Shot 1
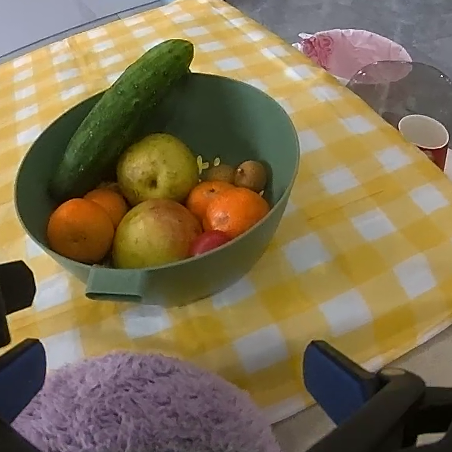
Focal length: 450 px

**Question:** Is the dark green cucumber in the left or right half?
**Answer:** Left.

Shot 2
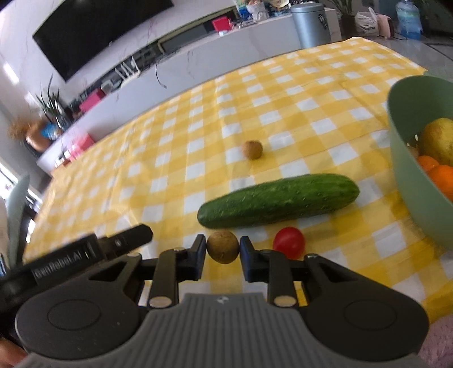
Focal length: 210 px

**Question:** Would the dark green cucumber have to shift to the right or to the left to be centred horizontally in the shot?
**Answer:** Left.

